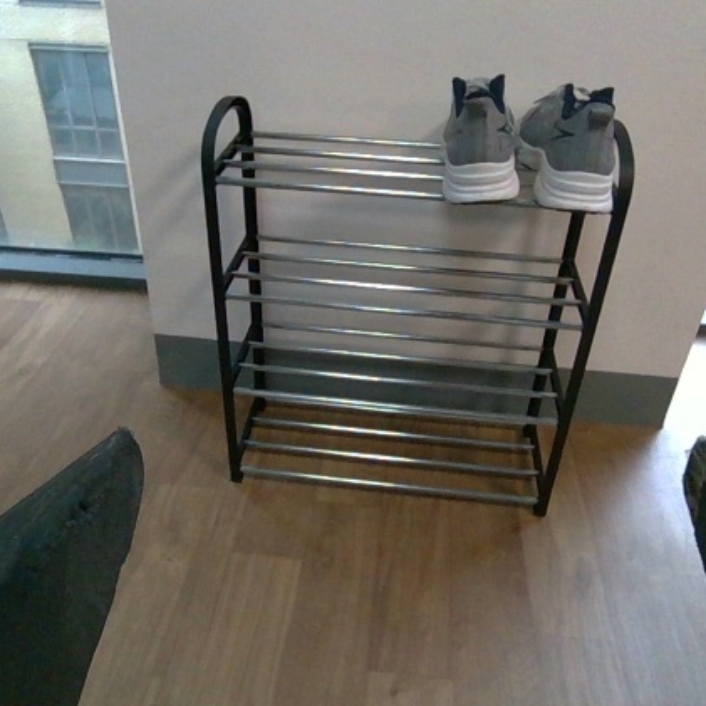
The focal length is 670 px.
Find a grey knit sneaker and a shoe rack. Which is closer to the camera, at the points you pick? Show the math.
Grey knit sneaker: pixel (480, 140), depth ≈ 69.6 cm
Shoe rack: pixel (361, 374), depth ≈ 111.2 cm
Comparison: 69.6 < 111.2
Closer: grey knit sneaker
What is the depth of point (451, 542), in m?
0.910
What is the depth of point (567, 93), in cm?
66.6
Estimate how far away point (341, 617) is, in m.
0.818
